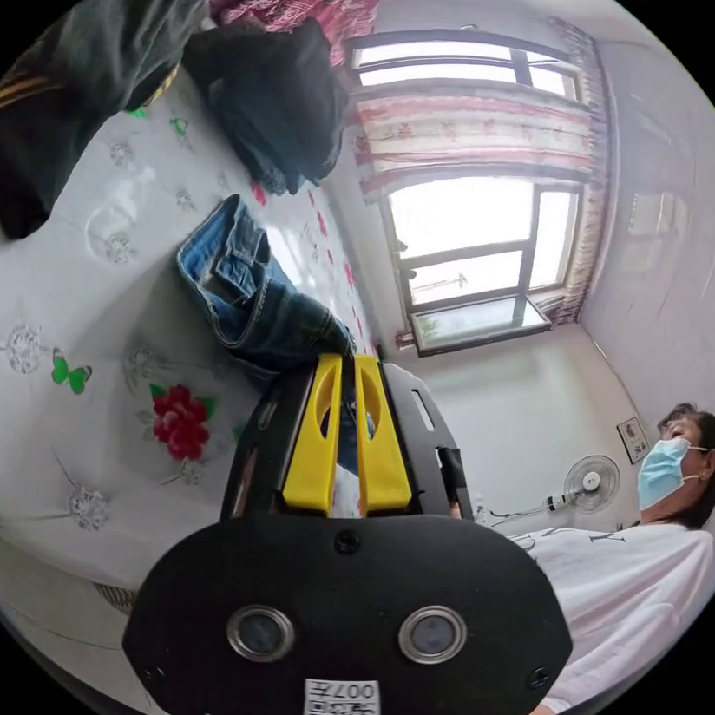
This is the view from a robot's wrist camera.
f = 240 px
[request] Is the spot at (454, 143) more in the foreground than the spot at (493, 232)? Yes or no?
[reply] yes
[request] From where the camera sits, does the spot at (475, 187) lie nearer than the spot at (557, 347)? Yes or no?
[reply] yes
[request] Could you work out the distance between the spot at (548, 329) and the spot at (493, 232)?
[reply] 3.8 ft
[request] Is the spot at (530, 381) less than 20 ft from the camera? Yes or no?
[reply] yes
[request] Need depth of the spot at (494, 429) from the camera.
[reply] 6.7 ft
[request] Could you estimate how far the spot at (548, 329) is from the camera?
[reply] 6.8 ft
